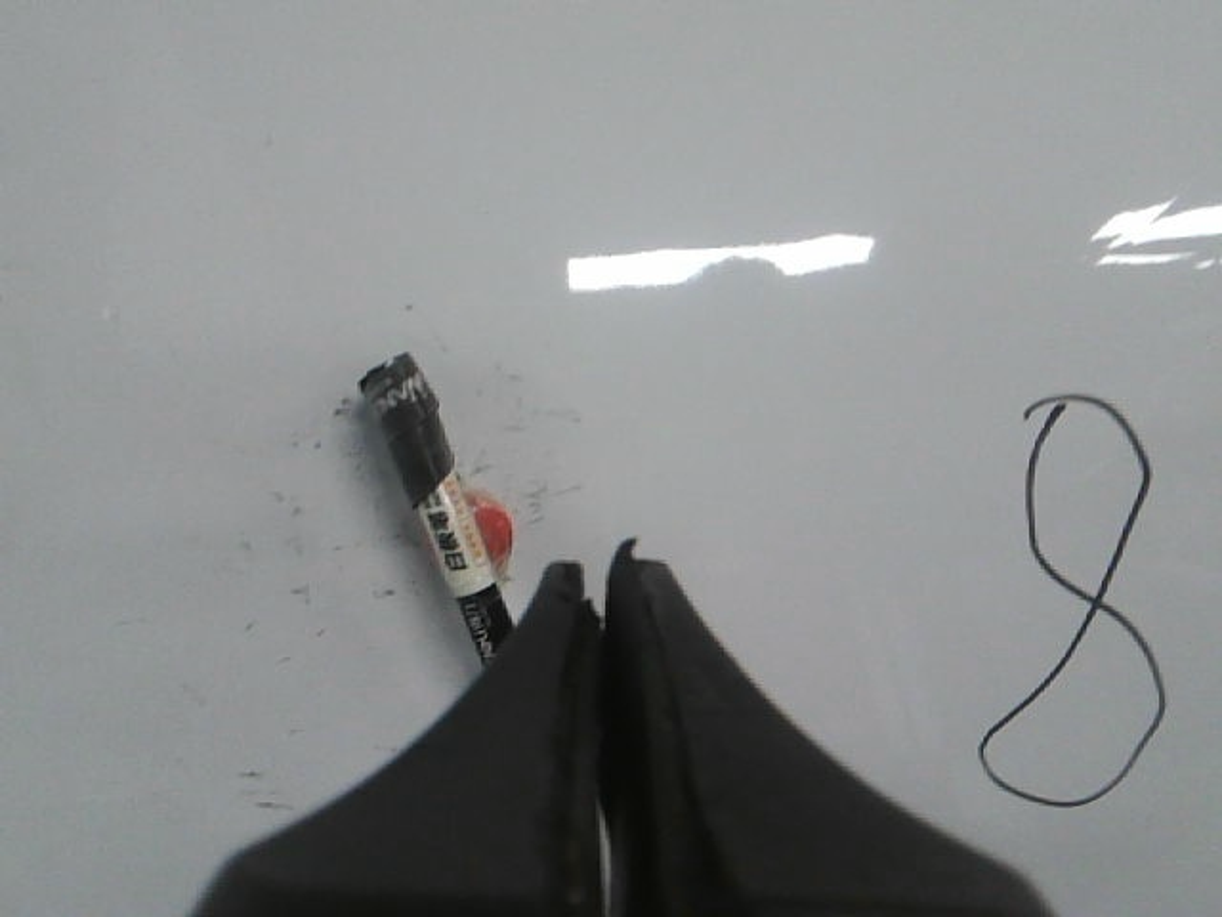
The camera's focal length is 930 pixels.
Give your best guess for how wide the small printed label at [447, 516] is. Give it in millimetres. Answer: 15
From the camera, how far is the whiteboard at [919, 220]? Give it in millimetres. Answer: 335
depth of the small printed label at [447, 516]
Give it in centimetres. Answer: 30.4
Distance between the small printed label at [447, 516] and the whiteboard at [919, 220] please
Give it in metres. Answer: 0.195
